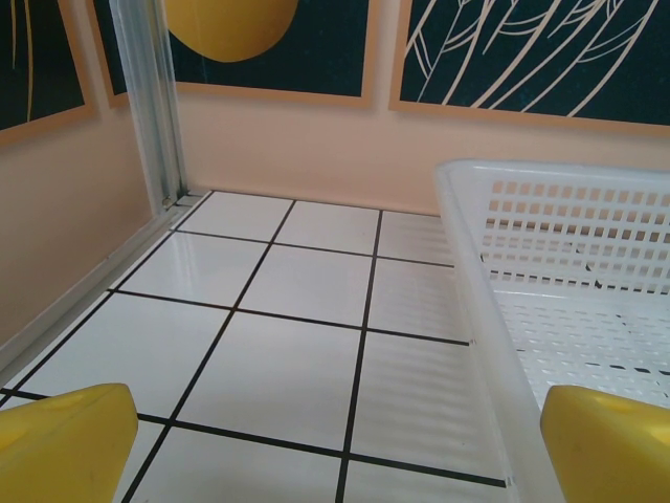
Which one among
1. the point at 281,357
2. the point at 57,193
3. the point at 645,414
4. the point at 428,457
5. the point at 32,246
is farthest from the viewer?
the point at 57,193

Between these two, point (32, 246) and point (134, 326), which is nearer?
point (134, 326)

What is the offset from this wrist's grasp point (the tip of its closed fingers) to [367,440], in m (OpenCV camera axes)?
(0.017, 0.066, 0.128)

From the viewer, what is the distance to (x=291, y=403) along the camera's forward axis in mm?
244

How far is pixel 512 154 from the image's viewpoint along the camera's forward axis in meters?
0.45

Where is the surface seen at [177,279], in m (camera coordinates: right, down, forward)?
(-0.129, 0.021, 0.343)

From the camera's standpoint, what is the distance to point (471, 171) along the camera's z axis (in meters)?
0.34

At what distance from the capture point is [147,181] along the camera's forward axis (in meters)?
0.50

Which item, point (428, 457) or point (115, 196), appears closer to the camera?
point (428, 457)

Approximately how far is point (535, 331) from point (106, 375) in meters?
0.29

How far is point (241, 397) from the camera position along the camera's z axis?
24.6 centimetres

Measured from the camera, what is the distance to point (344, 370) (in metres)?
0.27

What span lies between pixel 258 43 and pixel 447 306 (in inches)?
13.21

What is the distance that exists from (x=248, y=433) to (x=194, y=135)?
0.39 m

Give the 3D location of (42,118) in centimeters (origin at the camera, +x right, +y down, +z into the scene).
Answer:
(-24.4, -11.3, 34.4)

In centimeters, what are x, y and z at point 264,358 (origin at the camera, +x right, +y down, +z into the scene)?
(-4.5, 6.9, 27.3)

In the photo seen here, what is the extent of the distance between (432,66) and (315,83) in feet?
0.41

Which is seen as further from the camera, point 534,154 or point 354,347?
point 534,154

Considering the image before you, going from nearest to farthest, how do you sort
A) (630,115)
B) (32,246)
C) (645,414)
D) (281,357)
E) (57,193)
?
(645,414) < (281,357) < (32,246) < (57,193) < (630,115)

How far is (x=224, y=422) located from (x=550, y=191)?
314mm

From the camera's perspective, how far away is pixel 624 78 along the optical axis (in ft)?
1.31

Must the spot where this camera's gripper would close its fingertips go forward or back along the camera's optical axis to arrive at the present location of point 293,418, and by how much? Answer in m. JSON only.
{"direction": "forward", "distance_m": 0.142}

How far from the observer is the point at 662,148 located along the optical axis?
423mm

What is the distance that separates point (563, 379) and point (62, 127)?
0.45 m

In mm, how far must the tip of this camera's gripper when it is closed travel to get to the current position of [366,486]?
134

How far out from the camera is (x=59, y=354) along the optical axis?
0.27 meters

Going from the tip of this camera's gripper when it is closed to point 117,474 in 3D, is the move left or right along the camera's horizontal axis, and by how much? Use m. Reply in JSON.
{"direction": "left", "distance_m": 0.048}
